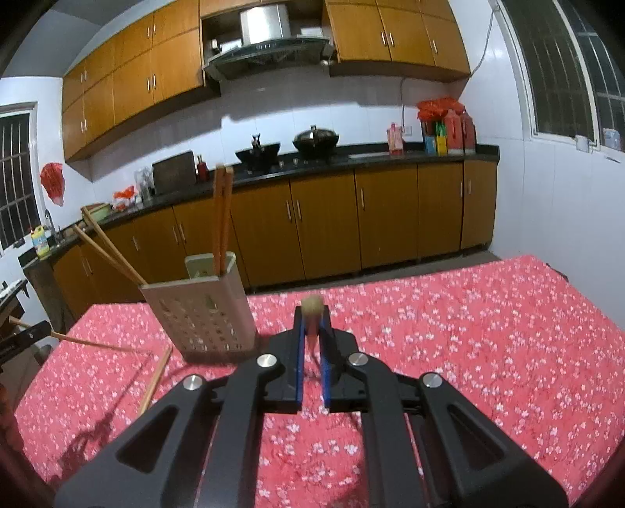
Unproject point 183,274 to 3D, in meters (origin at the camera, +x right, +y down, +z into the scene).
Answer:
(-0.897, 0.137, 1.509)

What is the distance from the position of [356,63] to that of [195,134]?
1368 millimetres

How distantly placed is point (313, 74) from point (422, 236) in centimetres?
151.6

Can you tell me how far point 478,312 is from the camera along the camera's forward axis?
12.60 inches

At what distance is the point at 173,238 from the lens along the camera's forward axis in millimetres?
1395

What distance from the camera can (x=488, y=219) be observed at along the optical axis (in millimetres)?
1502

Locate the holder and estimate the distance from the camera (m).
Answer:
(199, 313), 0.267 m

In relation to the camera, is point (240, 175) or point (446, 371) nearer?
point (446, 371)

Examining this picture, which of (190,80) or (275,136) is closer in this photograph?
(190,80)

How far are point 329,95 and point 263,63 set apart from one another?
0.59 m

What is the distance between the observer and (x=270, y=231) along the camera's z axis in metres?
1.44

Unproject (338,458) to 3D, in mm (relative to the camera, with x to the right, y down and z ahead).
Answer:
(26, 200, 171)

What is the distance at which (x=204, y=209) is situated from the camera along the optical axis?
1.34m

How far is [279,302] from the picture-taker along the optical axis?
43.2cm

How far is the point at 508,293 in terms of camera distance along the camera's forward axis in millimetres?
338

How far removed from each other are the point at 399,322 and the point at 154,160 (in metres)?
2.24

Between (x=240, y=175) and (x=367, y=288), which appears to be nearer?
(x=367, y=288)

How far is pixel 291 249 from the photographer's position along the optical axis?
1497 mm
